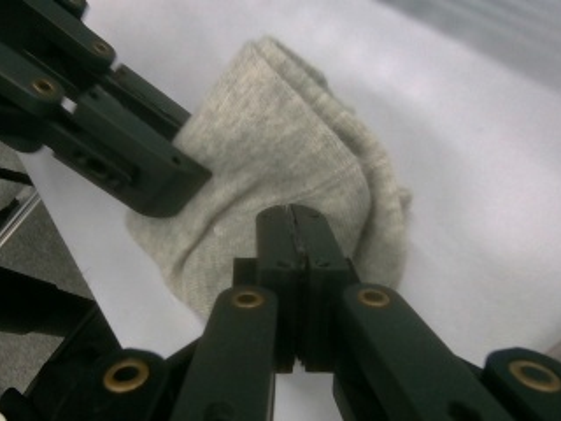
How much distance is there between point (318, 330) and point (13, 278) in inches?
14.10

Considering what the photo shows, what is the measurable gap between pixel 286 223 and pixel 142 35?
0.501ft

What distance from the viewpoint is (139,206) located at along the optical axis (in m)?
0.109

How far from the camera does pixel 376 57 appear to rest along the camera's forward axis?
0.142 metres

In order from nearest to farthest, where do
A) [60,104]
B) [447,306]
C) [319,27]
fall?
[60,104] < [447,306] < [319,27]

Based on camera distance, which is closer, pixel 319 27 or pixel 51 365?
pixel 319 27

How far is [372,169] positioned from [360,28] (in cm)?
7.6

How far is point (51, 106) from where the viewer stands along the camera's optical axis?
0.085 metres

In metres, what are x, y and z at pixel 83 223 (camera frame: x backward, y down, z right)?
(-0.169, 0.006, -0.091)

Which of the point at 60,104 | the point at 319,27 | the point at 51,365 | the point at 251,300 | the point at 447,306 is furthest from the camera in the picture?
the point at 51,365

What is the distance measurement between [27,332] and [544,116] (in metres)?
0.445

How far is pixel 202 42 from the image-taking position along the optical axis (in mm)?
173

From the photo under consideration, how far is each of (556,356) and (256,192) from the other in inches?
3.39

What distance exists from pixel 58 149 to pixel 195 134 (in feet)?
0.117

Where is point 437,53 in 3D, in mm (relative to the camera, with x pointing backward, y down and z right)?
(-134, -54, 53)

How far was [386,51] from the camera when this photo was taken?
0.141 meters

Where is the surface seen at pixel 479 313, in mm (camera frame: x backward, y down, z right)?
(-109, 28, 55)

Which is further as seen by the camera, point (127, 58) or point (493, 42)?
point (127, 58)

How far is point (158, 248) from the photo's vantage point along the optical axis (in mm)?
120

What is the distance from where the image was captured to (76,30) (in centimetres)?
10.5

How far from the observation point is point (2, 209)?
47.52 inches

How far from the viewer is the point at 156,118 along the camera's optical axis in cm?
11.6
